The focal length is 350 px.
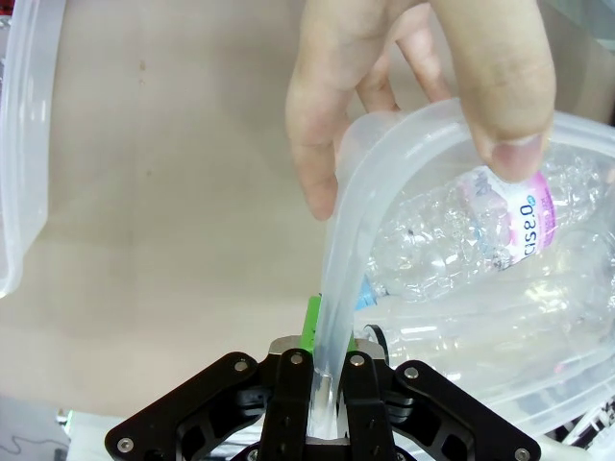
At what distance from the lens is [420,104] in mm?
297

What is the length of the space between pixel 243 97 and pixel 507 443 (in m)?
0.278

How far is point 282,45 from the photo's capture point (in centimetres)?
25.4

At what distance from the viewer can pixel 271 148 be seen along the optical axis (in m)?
0.288

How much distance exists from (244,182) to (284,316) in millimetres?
150

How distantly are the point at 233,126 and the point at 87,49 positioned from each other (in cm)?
14.7

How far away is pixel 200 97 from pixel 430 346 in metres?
0.259

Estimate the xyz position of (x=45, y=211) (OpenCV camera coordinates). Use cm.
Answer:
(-24.6, -2.2, 26.2)

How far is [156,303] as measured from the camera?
0.325m

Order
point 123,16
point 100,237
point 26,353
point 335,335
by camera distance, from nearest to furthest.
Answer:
1. point 335,335
2. point 123,16
3. point 100,237
4. point 26,353

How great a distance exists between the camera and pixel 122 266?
30.2cm

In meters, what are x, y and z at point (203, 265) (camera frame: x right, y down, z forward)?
(-0.098, 0.028, 0.319)

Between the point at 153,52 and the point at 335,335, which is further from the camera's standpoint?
the point at 153,52

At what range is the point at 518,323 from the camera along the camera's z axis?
9.45 inches

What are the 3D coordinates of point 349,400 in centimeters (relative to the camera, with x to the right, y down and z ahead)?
(1.2, 4.7, 9.1)

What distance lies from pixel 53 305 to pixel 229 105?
0.922 feet

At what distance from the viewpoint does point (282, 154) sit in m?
0.293

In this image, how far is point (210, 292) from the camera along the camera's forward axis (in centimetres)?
33.2

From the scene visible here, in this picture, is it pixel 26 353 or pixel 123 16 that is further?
pixel 26 353

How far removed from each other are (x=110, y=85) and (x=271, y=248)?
20.6 centimetres

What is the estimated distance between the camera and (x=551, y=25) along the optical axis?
11.04 inches

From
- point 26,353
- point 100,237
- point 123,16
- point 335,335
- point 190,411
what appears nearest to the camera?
point 190,411

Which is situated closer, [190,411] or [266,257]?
[190,411]
